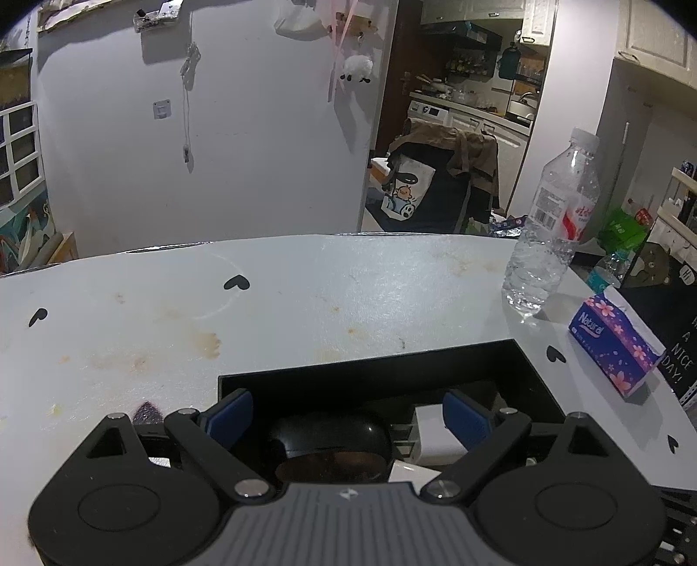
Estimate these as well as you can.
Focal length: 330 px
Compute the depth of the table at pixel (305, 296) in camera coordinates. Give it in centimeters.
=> approximately 31.8cm
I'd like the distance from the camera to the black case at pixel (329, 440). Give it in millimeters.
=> approximately 171mm
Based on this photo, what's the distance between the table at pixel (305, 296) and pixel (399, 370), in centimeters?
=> approximately 15.4cm
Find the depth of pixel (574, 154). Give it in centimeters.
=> approximately 23.4cm
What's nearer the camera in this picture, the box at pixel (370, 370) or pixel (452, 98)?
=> the box at pixel (370, 370)
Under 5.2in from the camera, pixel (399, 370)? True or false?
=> false
